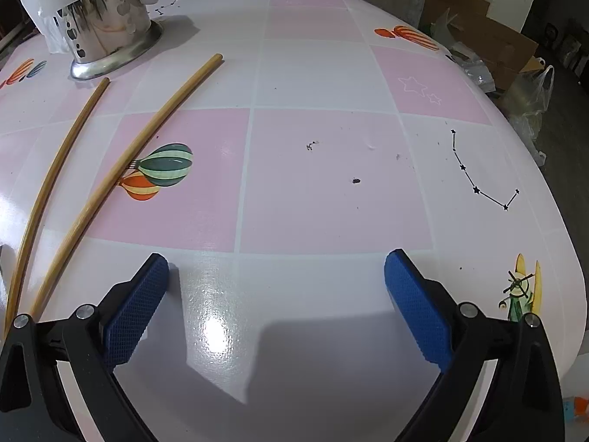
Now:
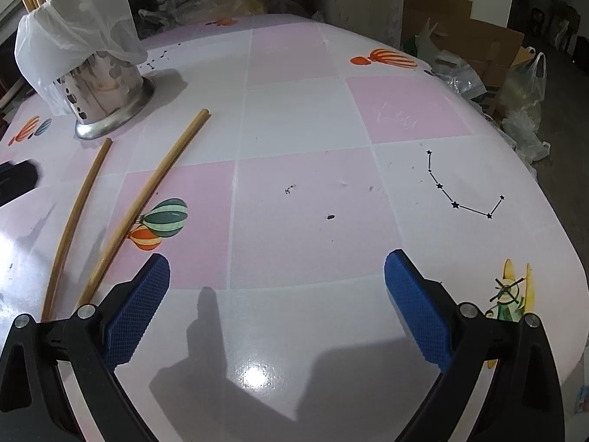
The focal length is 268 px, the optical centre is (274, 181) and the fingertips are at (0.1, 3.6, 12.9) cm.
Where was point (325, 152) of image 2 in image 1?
[350, 112]
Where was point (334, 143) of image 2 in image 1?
[359, 106]
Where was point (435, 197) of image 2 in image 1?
[458, 178]
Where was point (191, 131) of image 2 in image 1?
[201, 74]
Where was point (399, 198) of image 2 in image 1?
[425, 172]
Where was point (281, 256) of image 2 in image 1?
[300, 218]
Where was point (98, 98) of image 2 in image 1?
[101, 37]
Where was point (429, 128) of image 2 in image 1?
[452, 109]
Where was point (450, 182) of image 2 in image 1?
[473, 165]
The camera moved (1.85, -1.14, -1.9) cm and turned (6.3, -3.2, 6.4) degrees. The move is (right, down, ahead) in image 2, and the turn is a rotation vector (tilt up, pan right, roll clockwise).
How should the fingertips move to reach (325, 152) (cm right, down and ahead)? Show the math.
In image 1: (350, 112)
Lens distortion: small
With the camera's turn undone = (350, 112) rotated by (-6.3, 3.2, -6.4) degrees = (358, 133)
Shift in x = 358 - 325 = 33 px
Pixels from centre = 358 - 274 = 84 px
Depth = (focal length * move right - pixels from centre * move ahead) / shift = (268 * 1.85 - 84 * (-1.9)) / 33 = (495.8 - (-159.6)) / 33 = 655.4 / 33 = 19.9 cm
Right of the camera = (x - centre x) * depth / focal length = (325 - 274) * 19.9 / 268 = 3.8 cm
Down from the camera = (y - centre y) * depth / focal length = (152 - 181) * 19.9 / 268 = -2.2 cm
Offset = (right, down, depth) - fingertips = (3.8, -2.2, 19.9) - (0.1, 3.6, 12.9) = (3.7, -5.8, 7.0) cm
Between the fingers? no
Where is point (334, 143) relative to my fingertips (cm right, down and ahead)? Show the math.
In image 1: (359, 106)
Lens distortion: too large to triangulate
Depth ~ 19.4 cm
Right of the camera = (x - centre x) * depth / focal length = (334 - 274) * 19.4 / 268 = 4.3 cm
Down from the camera = (y - centre y) * depth / focal length = (143 - 181) * 19.4 / 268 = -2.8 cm
Offset = (right, down, depth) - fingertips = (4.3, -2.8, 19.4) - (0.1, 3.6, 12.9) = (4.2, -6.4, 6.5) cm
Between the fingers? no
